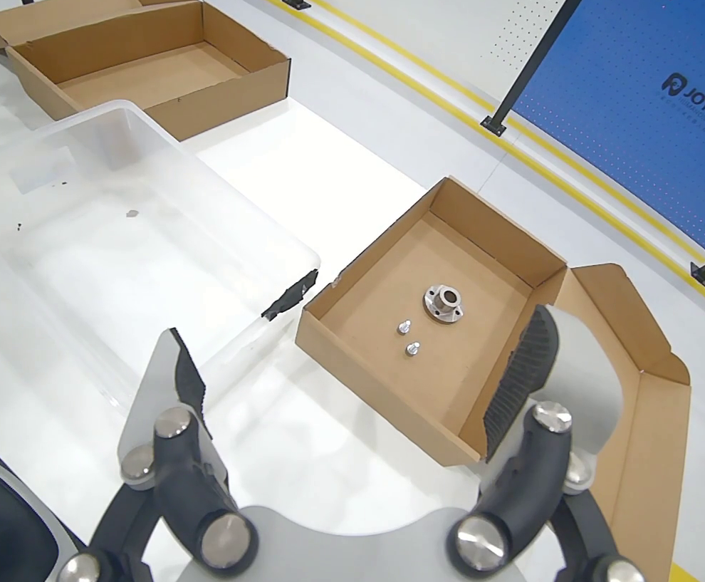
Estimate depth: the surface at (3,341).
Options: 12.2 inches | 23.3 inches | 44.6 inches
12.2 inches

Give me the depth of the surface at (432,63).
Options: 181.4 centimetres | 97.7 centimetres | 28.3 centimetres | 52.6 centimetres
181.4 centimetres

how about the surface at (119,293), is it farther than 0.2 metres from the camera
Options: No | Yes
Yes

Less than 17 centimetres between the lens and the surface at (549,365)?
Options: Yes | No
Yes

